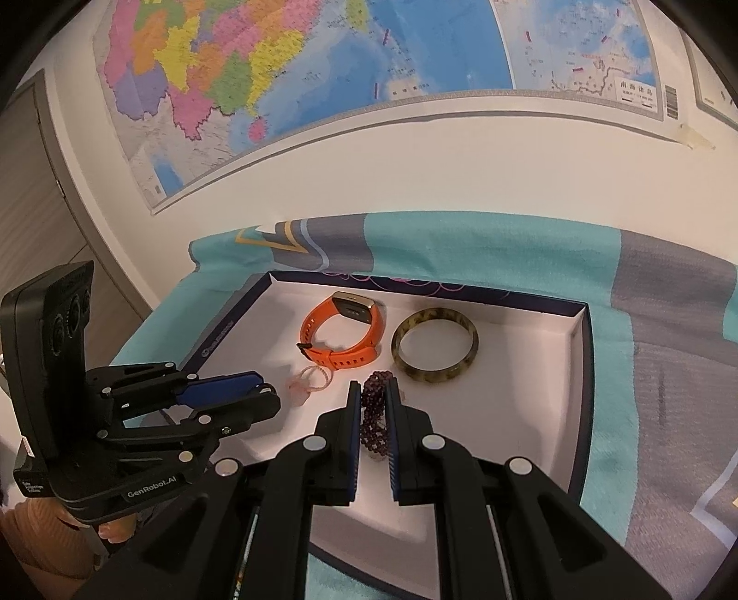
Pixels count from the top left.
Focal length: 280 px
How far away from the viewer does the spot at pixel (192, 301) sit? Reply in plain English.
Looks like 15.1 in.
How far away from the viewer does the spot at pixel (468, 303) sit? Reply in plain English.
Looks like 7.7 in.
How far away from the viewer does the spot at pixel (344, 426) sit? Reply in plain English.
Looks like 3.5 in.
